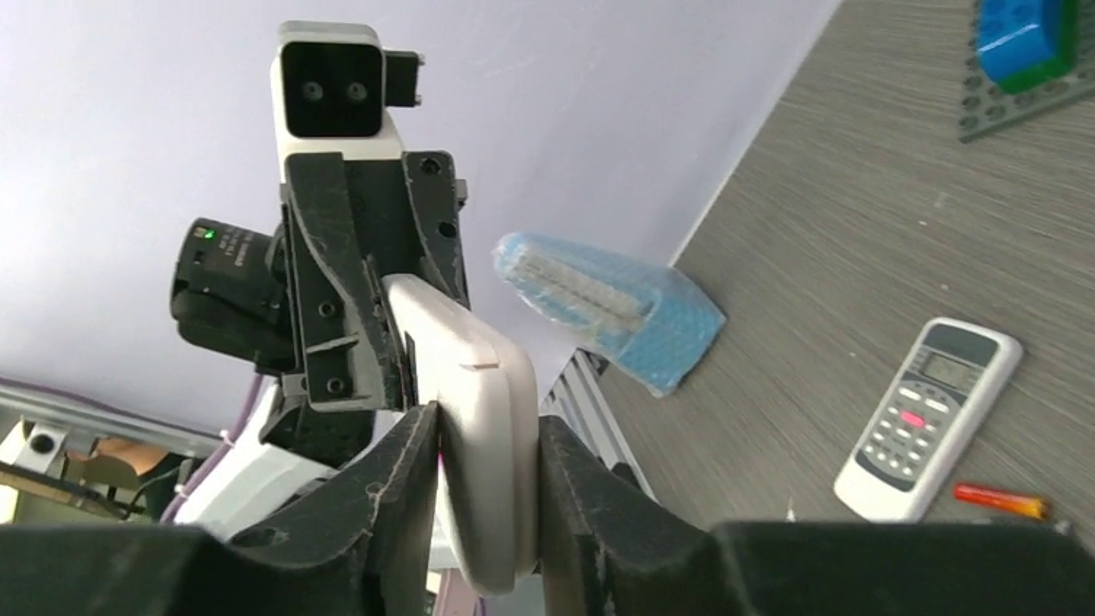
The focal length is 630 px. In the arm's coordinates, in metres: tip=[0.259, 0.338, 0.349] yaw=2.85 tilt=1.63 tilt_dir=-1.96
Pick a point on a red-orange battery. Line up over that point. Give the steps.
Red-orange battery: at (1028, 506)
Going straight down, the gripper lands at: (485, 422)
Error right in the picture ≈ -0.008 m, after correcting for the viewing angle (in raw pixels, the point is right of the landing spot)
Error up in the picture ≈ 0.083 m, after correcting for the viewing angle (in raw pixels, the point is below the landing spot)
Picture right, in the arm's axes = (cos(yaw), sin(yaw)) = (cos(2.85), sin(2.85)) = (-0.958, 0.287)
Picture up, in the arm's axes = (-sin(yaw), cos(yaw)) = (-0.287, -0.958)
Move = error right · picture right + error up · picture up = -0.008 · (-0.958, 0.287) + 0.083 · (-0.287, -0.958) = (-0.016, -0.082) m
Target = tip + move = (0.259, 0.338) + (-0.016, -0.082) = (0.243, 0.256) m
Distance to move = √((-0.016)² + (-0.082)²) = 0.084 m
Lined up already (within 0.02 m)? 0.084 ≥ 0.02, so no
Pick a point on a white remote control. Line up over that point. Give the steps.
White remote control: at (955, 372)
Going straight down, the gripper lands at: (485, 422)
Error right in the picture ≈ 0.004 m
Error up in the picture ≈ 0.163 m
Picture right, in the arm's axes = (cos(yaw), sin(yaw)) = (cos(2.85), sin(2.85)) = (-0.958, 0.287)
Picture up, in the arm's axes = (-sin(yaw), cos(yaw)) = (-0.287, -0.958)
Move = error right · picture right + error up · picture up = 0.004 · (-0.958, 0.287) + 0.163 · (-0.287, -0.958) = (-0.051, -0.155) m
Target = tip + move = (0.259, 0.338) + (-0.051, -0.155) = (0.208, 0.183) m
Distance to move = √((-0.051)² + (-0.155)²) = 0.163 m
Lined up already (within 0.02 m)? 0.163 ≥ 0.02, so no
